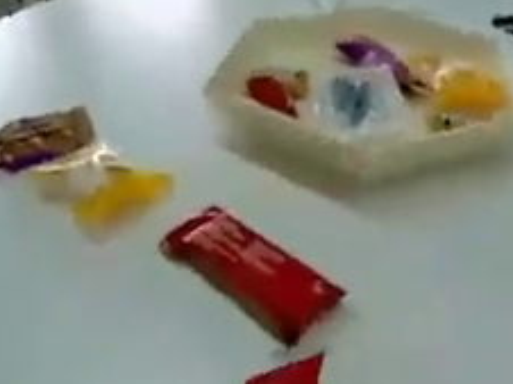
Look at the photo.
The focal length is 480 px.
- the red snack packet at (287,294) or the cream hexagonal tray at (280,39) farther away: the cream hexagonal tray
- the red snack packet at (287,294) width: 2.7 centimetres
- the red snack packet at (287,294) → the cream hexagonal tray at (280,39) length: 24.4 centimetres
